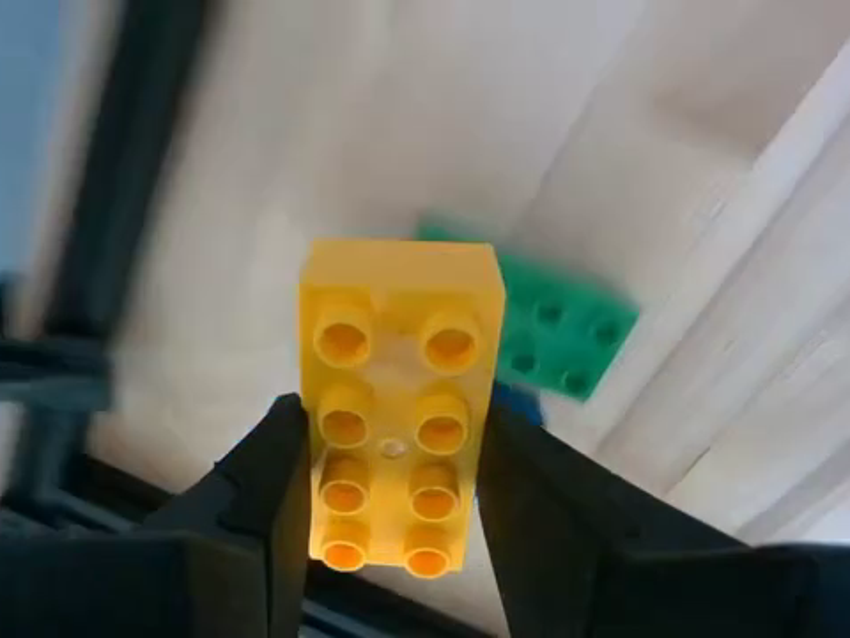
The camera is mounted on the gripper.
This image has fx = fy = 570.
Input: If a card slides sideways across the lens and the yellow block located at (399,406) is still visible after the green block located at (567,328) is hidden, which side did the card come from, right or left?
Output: right
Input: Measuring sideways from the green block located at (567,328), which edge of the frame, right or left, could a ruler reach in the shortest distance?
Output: right
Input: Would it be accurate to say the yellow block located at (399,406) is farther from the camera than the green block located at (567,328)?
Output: no
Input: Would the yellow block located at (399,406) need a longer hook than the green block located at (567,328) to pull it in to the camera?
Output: no
